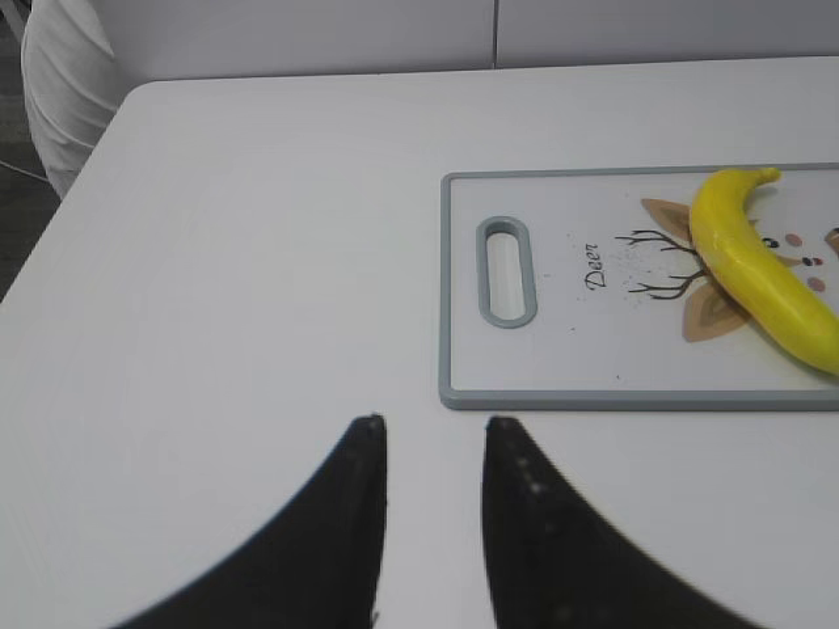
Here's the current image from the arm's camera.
<question>Determine whether a 600 mm forward translation of the gripper moves the fingertips beyond the point level with the cutting board at <616, 320>.</question>
<answer>Yes.</answer>
<question>Which way along the image's horizontal axis does the banana at <767, 288> need to go to meet the cutting board at <616, 320>? Reply with left or right.</question>
<answer>left</answer>
